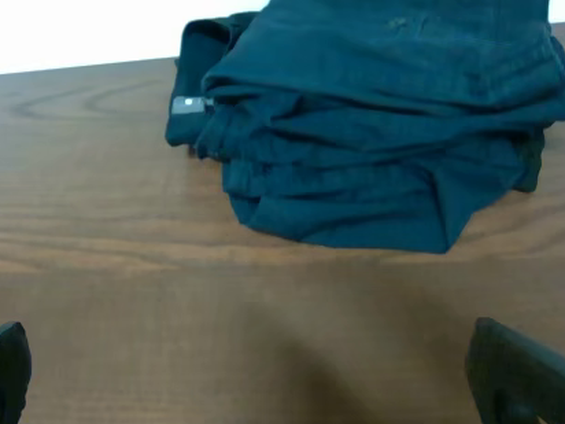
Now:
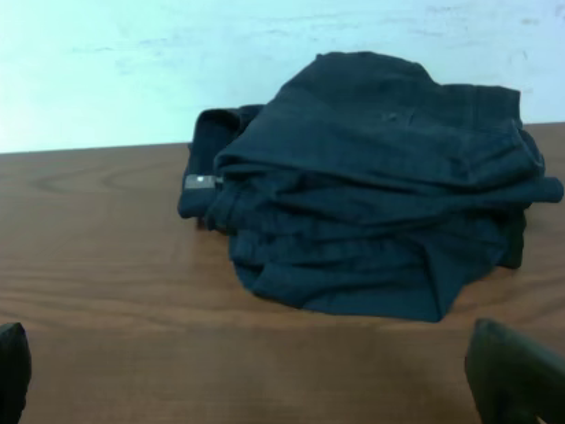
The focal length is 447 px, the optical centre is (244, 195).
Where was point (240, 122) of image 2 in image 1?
[230, 35]
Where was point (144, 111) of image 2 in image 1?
[125, 23]
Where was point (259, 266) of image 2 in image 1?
[256, 198]
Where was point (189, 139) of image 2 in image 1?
[176, 54]
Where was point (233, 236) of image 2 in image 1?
[227, 165]
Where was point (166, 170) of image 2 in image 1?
[153, 90]
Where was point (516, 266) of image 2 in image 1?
[531, 190]
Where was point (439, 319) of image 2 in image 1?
[446, 250]
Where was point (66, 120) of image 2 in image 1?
[40, 36]
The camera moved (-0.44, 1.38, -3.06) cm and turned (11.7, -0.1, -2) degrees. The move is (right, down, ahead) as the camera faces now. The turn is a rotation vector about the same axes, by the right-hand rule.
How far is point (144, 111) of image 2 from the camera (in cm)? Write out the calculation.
Match in image 1: (125, 23)
Lens distortion: small
Without the rotation = (125, 23) rotated by (-11.7, 0.1, 2) degrees = (137, 118)
Shift in x = 137 - 144 = -7 px, too small to triangulate
Estimated depth ≈ 62.8 cm
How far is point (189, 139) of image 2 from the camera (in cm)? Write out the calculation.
Match in image 1: (176, 54)
Lens distortion: small
Without the rotation = (176, 54) rotated by (-11.7, 0.1, 2) degrees = (183, 147)
Shift in y = 147 - 139 = 8 px, too small to triangulate
Estimated depth ≈ 64.1 cm
